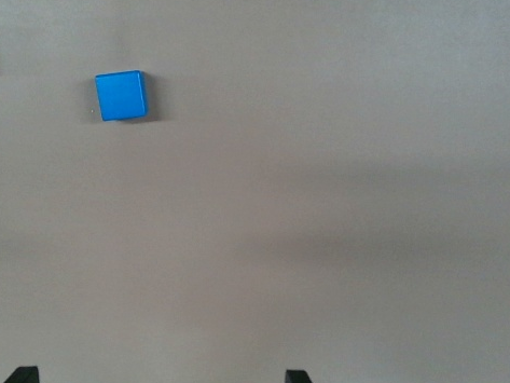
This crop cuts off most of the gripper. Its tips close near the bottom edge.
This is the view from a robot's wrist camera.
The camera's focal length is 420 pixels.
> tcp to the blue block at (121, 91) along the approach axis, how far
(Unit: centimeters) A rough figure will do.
around 31cm
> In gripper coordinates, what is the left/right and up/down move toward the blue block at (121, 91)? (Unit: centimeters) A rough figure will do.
left 7cm / up 17cm
